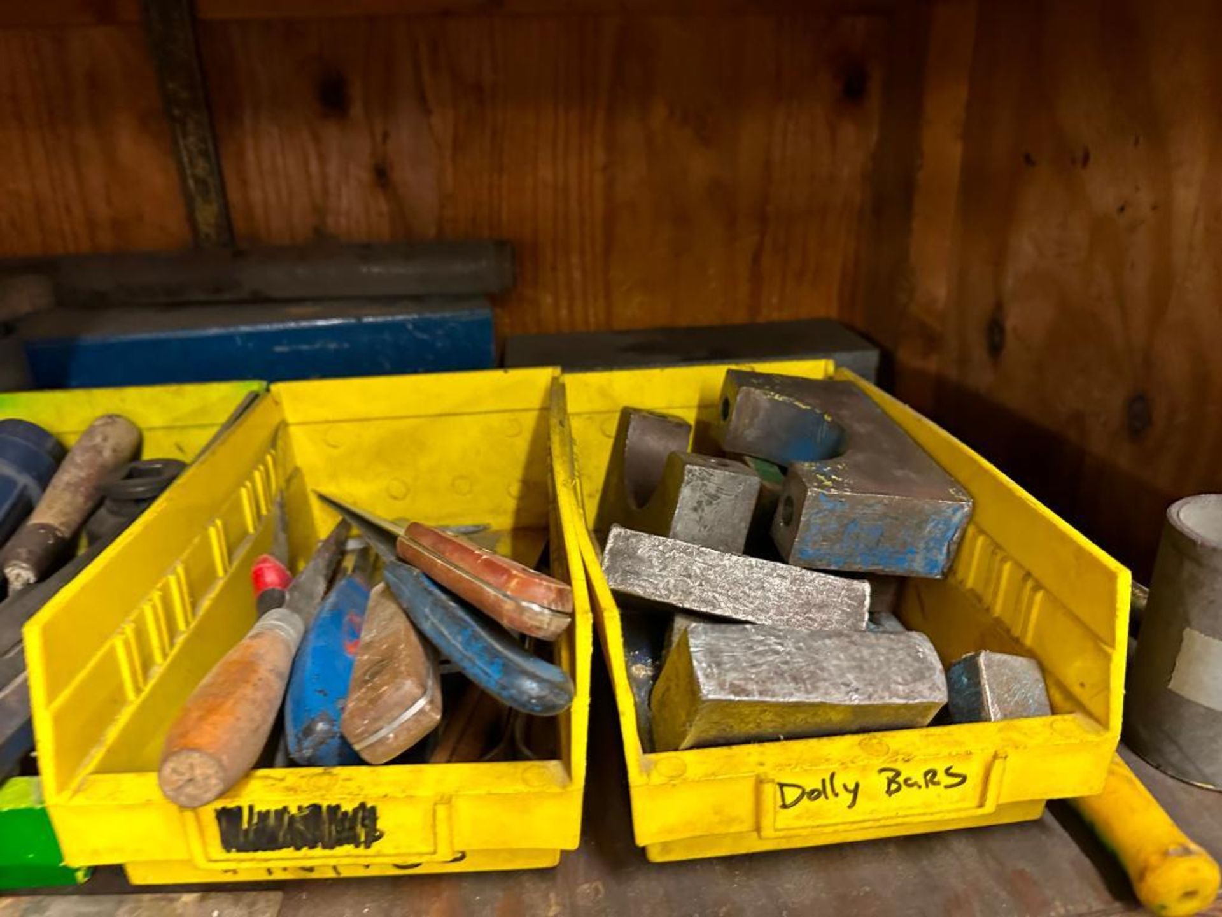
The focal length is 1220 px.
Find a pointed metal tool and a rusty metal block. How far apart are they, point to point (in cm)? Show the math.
Pointed metal tool: pixel (482, 575), depth ≈ 44.2 cm
Rusty metal block: pixel (792, 685), depth ≈ 42.2 cm
Offset in the image plane ≈ 11.5 cm
Depth offset = 44.2 − 42.2 = 2.0 cm
Distance = √(offset in the image plane² + depth offset²) = √(11.5² + 2.0²) = 11.7 cm
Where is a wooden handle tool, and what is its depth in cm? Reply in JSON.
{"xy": [244, 693], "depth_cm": 41.6}
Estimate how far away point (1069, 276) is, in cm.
65.4
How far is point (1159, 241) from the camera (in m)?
0.584
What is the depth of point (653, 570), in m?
0.490
